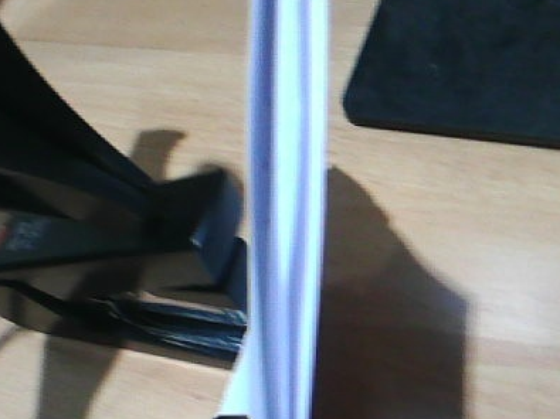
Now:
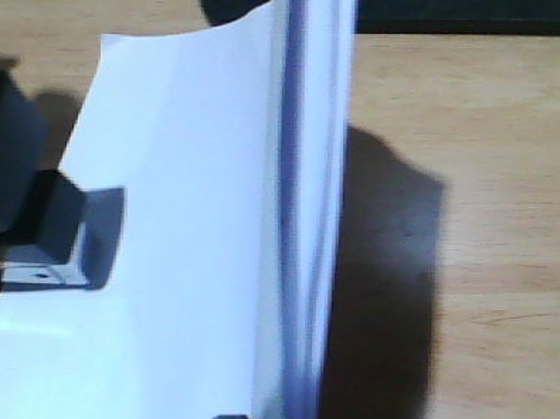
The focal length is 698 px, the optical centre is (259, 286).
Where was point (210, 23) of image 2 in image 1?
[348, 119]
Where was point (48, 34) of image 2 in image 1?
[212, 113]
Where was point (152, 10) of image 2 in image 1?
hidden
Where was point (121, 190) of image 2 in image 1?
hidden
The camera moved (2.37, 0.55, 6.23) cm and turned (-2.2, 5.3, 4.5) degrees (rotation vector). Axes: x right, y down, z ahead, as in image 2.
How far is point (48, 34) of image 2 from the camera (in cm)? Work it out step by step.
Match in image 1: (212, 113)
Lens distortion: small
With the camera's turn undone = (212, 113) rotated by (2.2, -5.3, -4.5) degrees = (131, 89)
Shift in x = 131 − 48 = 83 px
Pixels from centre = 131 − 259 = -128 px
Depth = (focal length × move right − pixels from centre × move ahead) / shift = (698 × 2.37 − (-128) × 6.23) / 83 = (1654.26 − (-797.44)) / 83 = 2451.7 / 83 = 29.5 cm
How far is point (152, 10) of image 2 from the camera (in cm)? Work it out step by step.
Match in image 1: hidden, so can't triangulate
Depth by eye ≈ 29.1 cm
